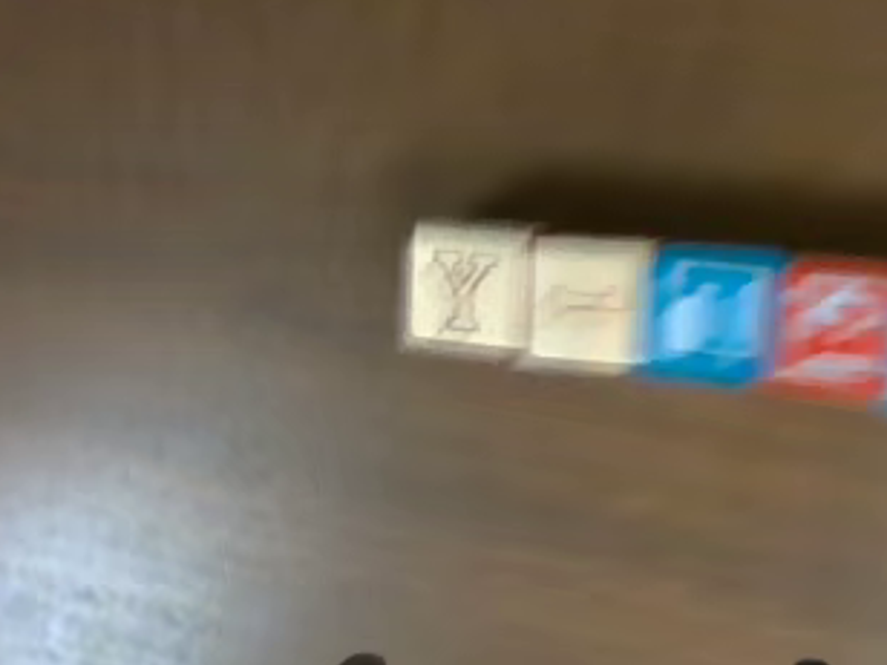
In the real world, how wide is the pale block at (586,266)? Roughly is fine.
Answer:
Approximately 3 centimetres.
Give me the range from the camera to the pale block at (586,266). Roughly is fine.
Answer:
Approximately 23 centimetres.
